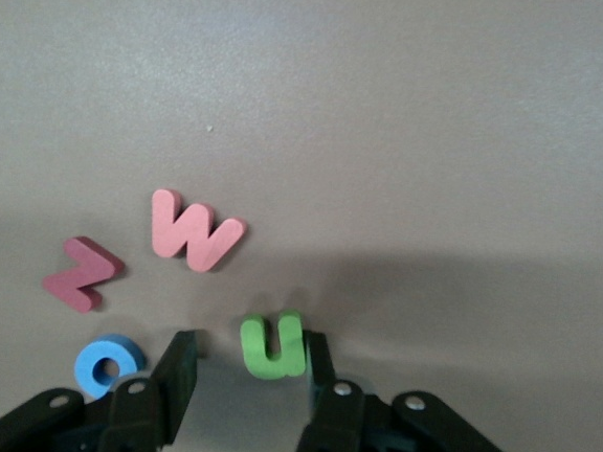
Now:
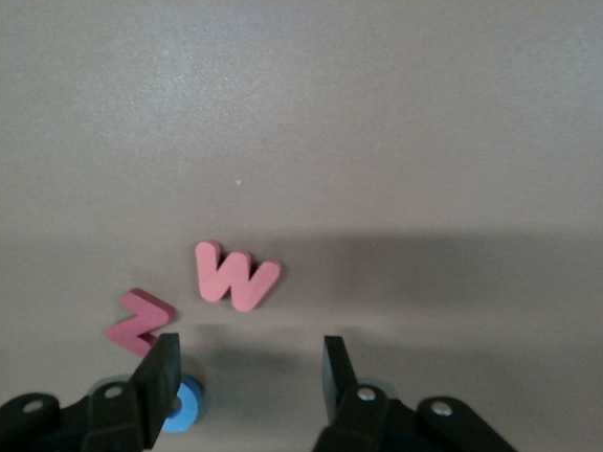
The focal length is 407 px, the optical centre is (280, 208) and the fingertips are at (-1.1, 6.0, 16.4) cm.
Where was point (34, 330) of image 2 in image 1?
out of view
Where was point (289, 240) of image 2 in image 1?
[258, 196]
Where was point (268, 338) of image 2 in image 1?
[224, 304]
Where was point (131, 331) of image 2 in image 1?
[71, 282]
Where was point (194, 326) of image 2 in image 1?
[142, 285]
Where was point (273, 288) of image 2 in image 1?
[235, 248]
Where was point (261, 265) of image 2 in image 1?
[223, 222]
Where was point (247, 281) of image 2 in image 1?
[206, 238]
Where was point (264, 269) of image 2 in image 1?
[226, 227]
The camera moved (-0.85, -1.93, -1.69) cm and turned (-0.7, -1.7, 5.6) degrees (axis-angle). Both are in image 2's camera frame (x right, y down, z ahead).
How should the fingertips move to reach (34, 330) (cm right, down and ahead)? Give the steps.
Same point in image 1: out of view, so can't triangulate
Estimated depth ≈ 18.5 cm
Right of the camera = (x − centre x) × depth / focal length = (34 − 280) × 18.5 / 407 = -11.2 cm
Down from the camera = (y − centre y) × depth / focal length = (330 − 208) × 18.5 / 407 = 5.5 cm
From the fingertips = (right, down, depth) − fingertips = (-11.2, 5.5, 18.5) − (-1.1, 6.0, 16.4) = (-10.1, -0.5, 2.1) cm
Between the fingers? no
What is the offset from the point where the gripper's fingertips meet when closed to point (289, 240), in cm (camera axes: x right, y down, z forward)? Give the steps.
Same point in image 1: (258, 196)
Lens distortion: small
Corrected for the turn = (258, 196) rotated by (0.7, 1.7, -5.6) degrees = (269, 193)
Shift in y = 193 − 240 = -47 px
Pixels from centre = 193 − 208 = -15 px
Depth = (focal length × move down − pixels from centre × move ahead) / shift = (407 × (-1.93) − (-15) × (-1.69)) / (-47) = (-785.51 − 25.35) / (-47) = -810.86 / (-47) = 17.3 cm
Right of the camera = (x − centre x) × depth / focal length = (289 − 280) × 17.3 / 407 = 0.4 cm
Down from the camera = (y − centre y) × depth / focal length = (240 − 208) × 17.3 / 407 = 1.4 cm
From the fingertips = (right, down, depth) − fingertips = (0.4, 1.4, 17.3) − (-1.1, 6.0, 16.4) = (1.5, -4.6, 0.9) cm
Between the fingers? no
